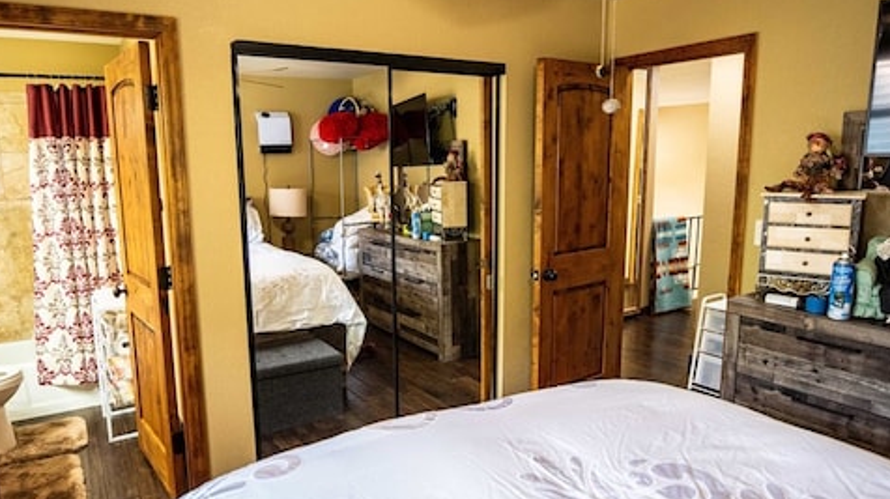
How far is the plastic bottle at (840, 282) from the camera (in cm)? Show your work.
Edge pixels: (848, 253), (841, 320)
Actual span ≈ 26.4 cm
Span in the image = √((848 - 841)² + (320 - 253)²) = 67 px
Focal length ≈ 570 px
Depth = focal length × actual span / span in the image = 570 × 26.4 / 67 = 224.6 cm
